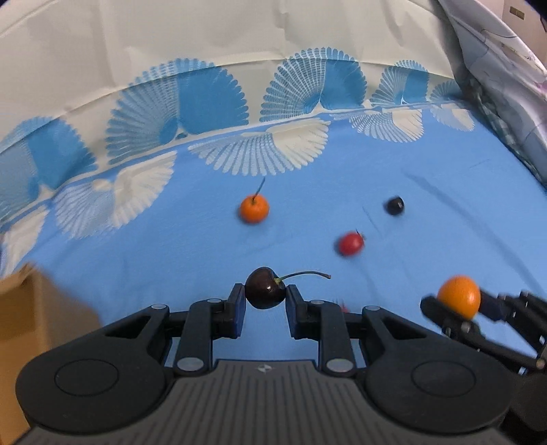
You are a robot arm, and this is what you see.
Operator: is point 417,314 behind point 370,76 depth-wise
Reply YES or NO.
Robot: NO
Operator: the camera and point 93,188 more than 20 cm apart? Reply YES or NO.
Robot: YES
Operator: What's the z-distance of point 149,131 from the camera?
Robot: 39.0 cm
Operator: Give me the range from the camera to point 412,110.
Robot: 54.9 cm
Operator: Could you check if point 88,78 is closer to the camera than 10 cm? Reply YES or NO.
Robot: NO
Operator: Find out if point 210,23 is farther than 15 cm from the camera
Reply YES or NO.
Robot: YES
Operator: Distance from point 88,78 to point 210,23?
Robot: 22.1 cm
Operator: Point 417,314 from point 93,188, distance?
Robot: 54.7 cm
